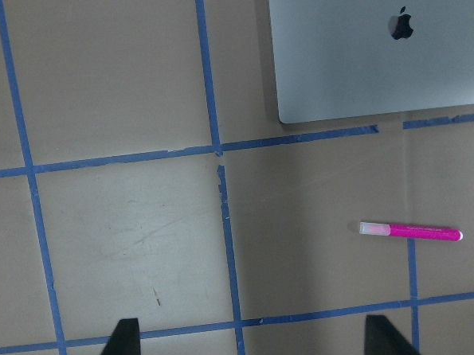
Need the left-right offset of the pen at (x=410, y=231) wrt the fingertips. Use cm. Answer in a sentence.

To line the gripper up with the pen at (x=410, y=231), it needs to move 23.3 cm right.

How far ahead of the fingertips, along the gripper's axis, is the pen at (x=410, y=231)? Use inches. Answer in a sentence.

Counting only the direction the gripper points, the pen at (x=410, y=231) is ahead of the jaw tips by 12.4 in.

